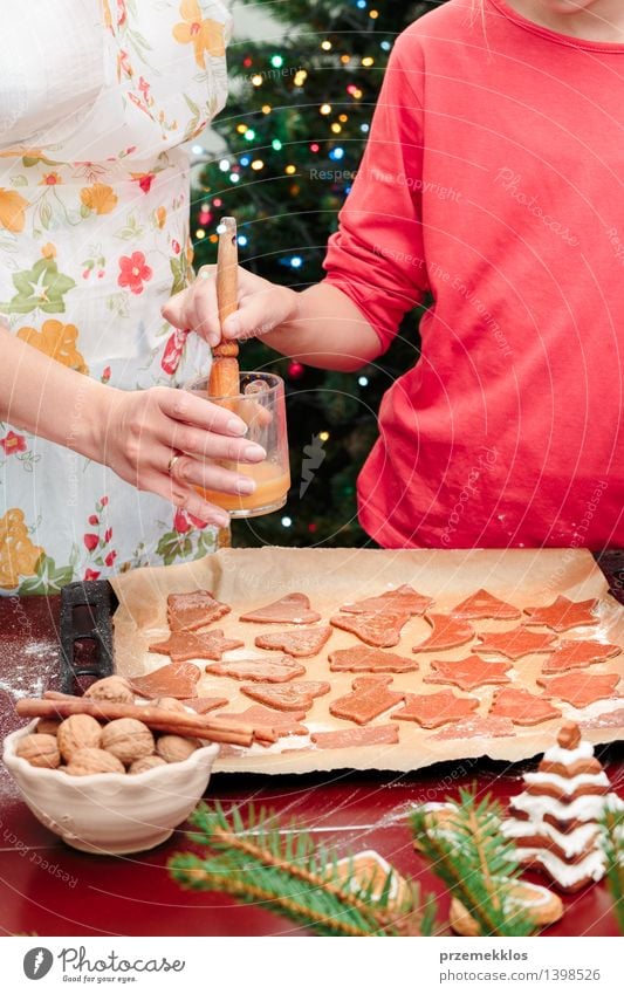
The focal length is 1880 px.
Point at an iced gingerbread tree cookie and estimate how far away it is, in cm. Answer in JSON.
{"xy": [562, 813], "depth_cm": 120.0}
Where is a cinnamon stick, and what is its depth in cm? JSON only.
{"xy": [139, 714], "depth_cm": 123.3}
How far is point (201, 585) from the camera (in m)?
1.72
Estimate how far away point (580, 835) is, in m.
1.19
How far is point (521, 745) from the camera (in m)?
1.35
